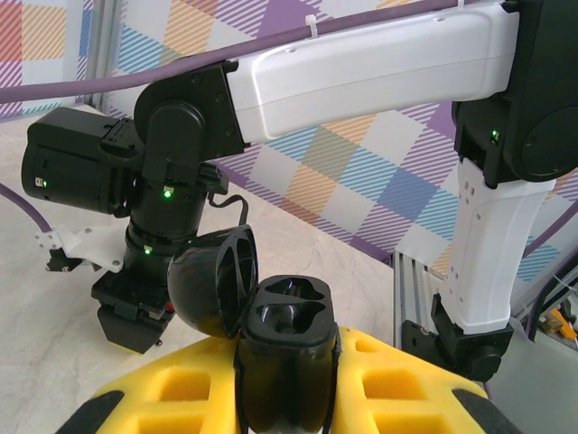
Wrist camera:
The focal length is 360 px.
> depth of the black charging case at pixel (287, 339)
6.6 cm
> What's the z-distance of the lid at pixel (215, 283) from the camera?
6.7 cm
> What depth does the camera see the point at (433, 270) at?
75.8 cm
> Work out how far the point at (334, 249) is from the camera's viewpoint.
66.8 cm
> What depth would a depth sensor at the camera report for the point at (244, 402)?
7.0 cm
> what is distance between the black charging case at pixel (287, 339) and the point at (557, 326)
89.6 cm
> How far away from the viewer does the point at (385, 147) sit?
68.0 cm
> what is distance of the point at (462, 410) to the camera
5.5 cm
